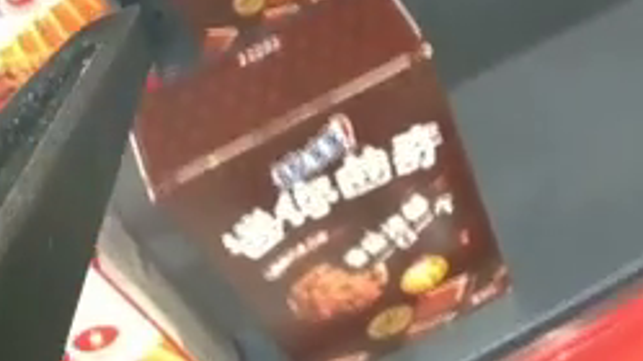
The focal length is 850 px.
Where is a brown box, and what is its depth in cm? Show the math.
Pixel: (298, 145)
Edges: (210, 255), (452, 126)
Size in the image = sqrt((452 - 210)**2 + (255 - 126)**2) = 274 px
Real size ~ 8.5 cm
Depth = focal length * real size / size in the image = 850 * 8.5 / 274 = 26.4 cm
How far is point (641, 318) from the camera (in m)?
0.340
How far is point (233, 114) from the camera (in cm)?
24.8
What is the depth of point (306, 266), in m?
0.283
